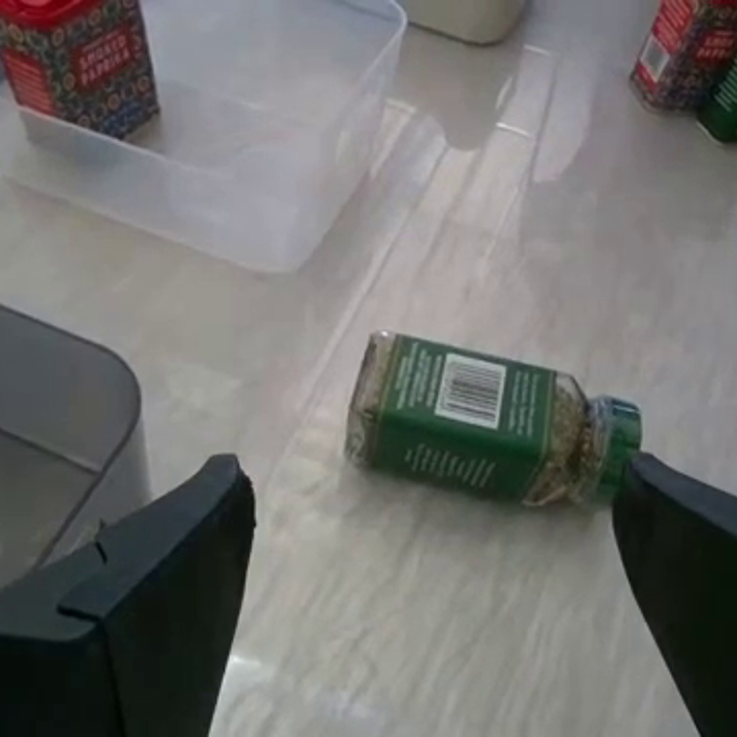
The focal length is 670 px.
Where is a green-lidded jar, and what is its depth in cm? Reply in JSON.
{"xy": [480, 422], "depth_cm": 24.1}
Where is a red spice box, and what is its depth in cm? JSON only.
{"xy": [70, 41], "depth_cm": 30.6}
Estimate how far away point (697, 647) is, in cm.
8.3
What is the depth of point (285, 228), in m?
0.303
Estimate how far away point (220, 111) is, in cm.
39.6
